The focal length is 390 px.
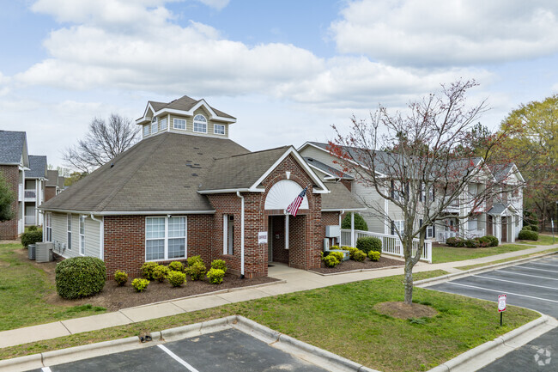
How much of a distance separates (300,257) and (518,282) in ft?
32.7

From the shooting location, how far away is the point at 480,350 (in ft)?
29.5

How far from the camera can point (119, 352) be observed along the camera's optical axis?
29.3 ft

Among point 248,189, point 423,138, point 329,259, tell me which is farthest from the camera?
point 329,259

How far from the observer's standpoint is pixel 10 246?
28.3 meters

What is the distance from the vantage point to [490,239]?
1264 inches

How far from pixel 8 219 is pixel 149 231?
14161 millimetres

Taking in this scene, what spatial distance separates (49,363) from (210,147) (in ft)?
53.9

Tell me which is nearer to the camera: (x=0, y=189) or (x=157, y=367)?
(x=157, y=367)

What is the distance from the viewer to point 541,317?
455 inches

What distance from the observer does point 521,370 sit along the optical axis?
8.20 metres

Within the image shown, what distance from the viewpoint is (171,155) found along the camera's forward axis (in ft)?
68.3

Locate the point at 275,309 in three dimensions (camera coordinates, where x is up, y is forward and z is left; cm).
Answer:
(-381, 1190, 12)

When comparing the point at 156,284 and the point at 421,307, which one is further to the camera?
the point at 156,284

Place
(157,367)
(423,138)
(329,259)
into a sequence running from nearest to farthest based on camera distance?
(157,367) → (423,138) → (329,259)

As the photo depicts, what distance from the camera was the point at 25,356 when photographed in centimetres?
826

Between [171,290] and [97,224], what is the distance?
4785mm

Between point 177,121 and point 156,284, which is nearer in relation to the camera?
point 156,284

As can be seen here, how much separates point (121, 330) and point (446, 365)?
7.79 meters

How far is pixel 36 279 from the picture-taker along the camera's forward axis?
16.2 meters

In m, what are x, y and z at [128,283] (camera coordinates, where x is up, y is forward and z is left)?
(-3.74, 14.92, 5.82)

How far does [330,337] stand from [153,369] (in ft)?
13.7

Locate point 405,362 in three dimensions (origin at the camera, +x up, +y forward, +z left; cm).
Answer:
(-374, 816, -267)
